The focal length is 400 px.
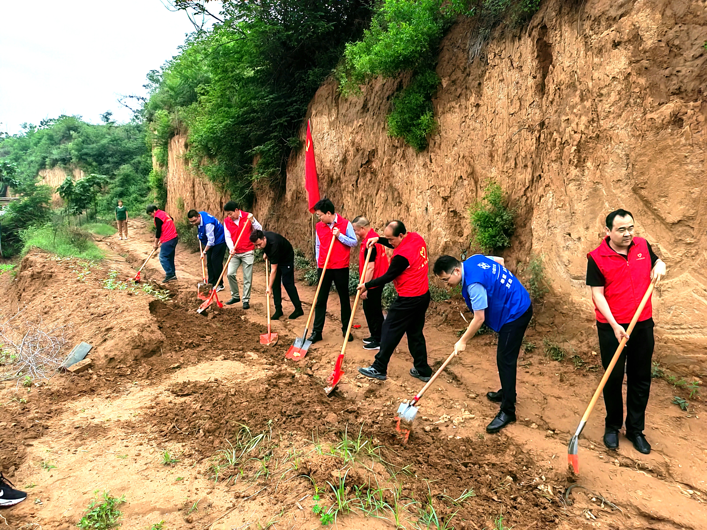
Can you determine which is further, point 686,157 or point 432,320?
point 432,320

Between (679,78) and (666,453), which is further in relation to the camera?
(679,78)

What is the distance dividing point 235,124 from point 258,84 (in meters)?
1.21

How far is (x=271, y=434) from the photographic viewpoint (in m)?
3.34

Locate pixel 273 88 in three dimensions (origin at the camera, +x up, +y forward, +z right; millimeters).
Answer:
(4550, 10352, -2070)

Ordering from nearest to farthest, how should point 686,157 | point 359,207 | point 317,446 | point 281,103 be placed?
1. point 317,446
2. point 686,157
3. point 359,207
4. point 281,103

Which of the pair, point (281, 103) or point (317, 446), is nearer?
point (317, 446)

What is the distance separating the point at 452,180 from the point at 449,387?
340 cm

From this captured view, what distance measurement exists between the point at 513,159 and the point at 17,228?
1970 centimetres

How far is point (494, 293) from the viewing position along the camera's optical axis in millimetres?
3561

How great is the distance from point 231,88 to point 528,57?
26.4 feet

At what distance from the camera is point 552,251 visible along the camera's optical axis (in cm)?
508

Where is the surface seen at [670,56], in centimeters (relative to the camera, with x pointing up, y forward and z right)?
(216, 415, 328)

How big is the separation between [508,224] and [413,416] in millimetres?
3195

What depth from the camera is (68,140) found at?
31.7 meters

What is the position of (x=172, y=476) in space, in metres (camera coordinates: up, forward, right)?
(-1.59, 3.02, -1.36)

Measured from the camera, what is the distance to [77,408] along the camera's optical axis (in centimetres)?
406

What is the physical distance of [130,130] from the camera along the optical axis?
29078 millimetres

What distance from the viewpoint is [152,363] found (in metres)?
5.11

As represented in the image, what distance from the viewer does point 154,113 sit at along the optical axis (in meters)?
19.9

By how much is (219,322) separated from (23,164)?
37.2 meters

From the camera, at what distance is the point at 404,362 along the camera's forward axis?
203 inches

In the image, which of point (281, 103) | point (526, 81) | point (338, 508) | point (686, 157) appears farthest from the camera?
point (281, 103)
